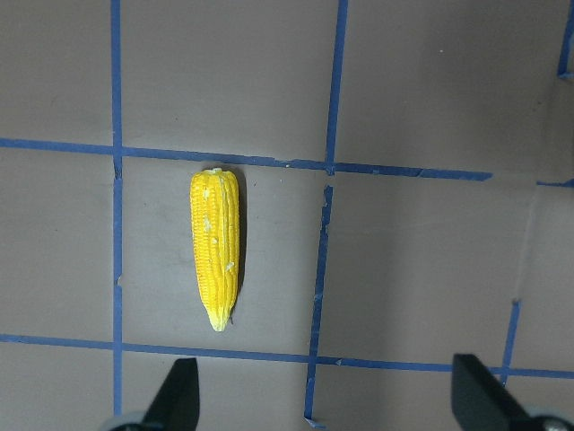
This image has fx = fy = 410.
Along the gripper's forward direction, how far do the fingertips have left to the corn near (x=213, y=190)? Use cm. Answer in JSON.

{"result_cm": 27.1}

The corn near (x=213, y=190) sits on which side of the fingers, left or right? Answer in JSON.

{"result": "left"}

